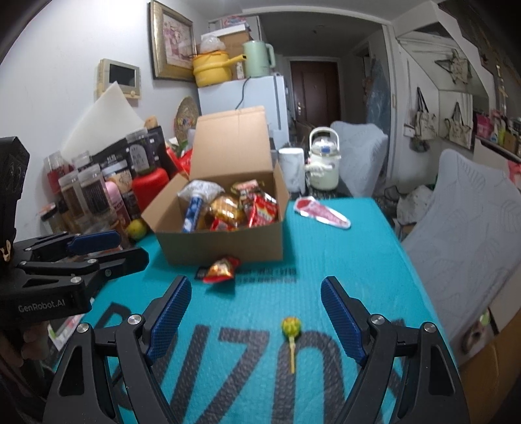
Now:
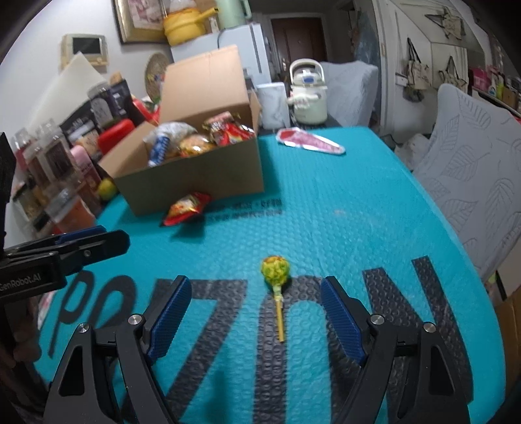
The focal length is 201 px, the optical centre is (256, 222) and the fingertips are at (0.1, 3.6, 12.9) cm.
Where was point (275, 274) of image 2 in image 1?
[291, 330]
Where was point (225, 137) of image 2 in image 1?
[254, 208]
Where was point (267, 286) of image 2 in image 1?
[284, 337]
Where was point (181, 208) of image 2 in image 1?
[218, 271]
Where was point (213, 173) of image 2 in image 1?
[242, 241]
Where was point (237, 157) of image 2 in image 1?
[263, 232]
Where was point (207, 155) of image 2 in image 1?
[242, 232]
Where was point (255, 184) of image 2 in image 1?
[276, 253]
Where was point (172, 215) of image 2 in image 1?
[209, 275]
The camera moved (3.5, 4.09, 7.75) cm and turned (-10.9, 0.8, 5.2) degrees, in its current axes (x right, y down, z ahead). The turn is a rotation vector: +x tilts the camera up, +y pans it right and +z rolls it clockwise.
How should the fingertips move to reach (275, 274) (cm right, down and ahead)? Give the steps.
Match in image 1: (291, 330)
Lens distortion: too large to triangulate
Depth by eye ≈ 17.0 cm
Right of the camera = (x − centre x) × depth ÷ focal length = (275 − 256) × 17.0 ÷ 201 = 1.6 cm
Down from the camera = (y − centre y) × depth ÷ focal length = (274 − 222) × 17.0 ÷ 201 = 4.4 cm
From the fingertips = (right, down, depth) − fingertips = (1.6, 4.4, 17.0) − (0.1, 3.6, 12.9) = (1.5, 0.8, 4.1) cm
Between the fingers? no
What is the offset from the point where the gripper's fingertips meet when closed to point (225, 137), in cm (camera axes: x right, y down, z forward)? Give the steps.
Match in image 1: (254, 208)
Lens distortion: too large to triangulate
Depth by eye ≈ 31.3 cm
Right of the camera ≈ -5.2 cm
Down from the camera ≈ -14.4 cm
From the fingertips = (right, down, depth) − fingertips = (-5.2, -14.4, 31.3) − (0.1, 3.6, 12.9) = (-5.3, -18.0, 18.4) cm
Between the fingers? no
